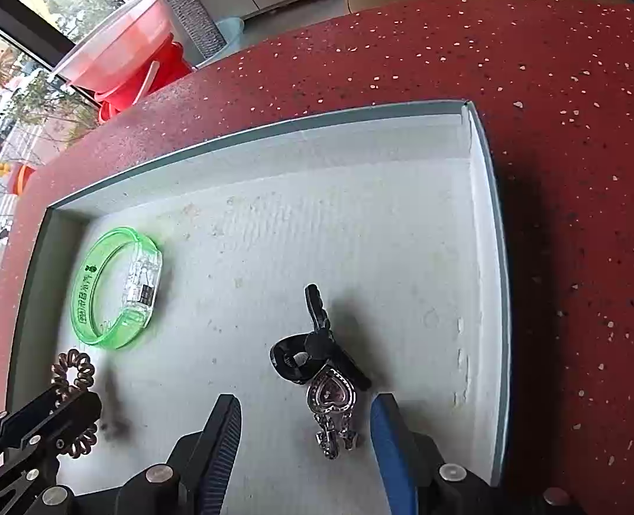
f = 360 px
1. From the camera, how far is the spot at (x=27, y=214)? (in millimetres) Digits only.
335
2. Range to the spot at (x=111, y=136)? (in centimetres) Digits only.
29.9
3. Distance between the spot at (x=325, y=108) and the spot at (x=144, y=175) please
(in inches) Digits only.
4.3
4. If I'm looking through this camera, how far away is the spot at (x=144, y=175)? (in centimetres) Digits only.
19.3
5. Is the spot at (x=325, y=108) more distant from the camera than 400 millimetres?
no
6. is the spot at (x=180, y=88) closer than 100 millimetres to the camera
no
